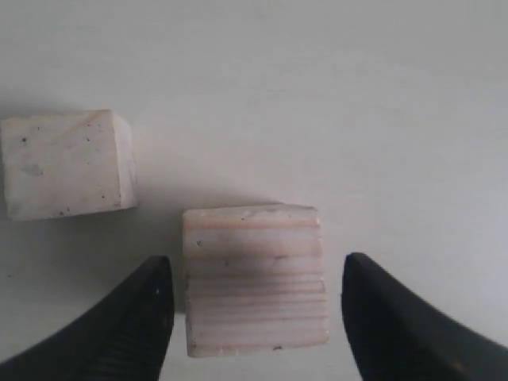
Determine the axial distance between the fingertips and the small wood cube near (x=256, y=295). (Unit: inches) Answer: 0.5 in
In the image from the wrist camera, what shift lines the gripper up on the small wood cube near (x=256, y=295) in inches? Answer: 0.0 in left, then 0.5 in down
